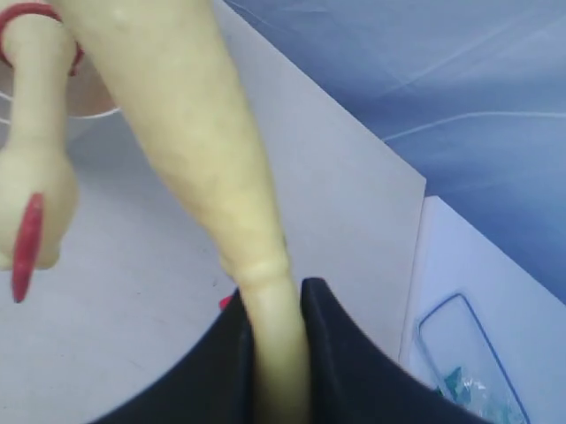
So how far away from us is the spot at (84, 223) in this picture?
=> It's about 38.6 cm away.
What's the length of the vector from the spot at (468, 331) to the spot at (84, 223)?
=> Roughly 64.1 cm.
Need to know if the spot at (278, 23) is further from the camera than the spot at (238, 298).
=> Yes
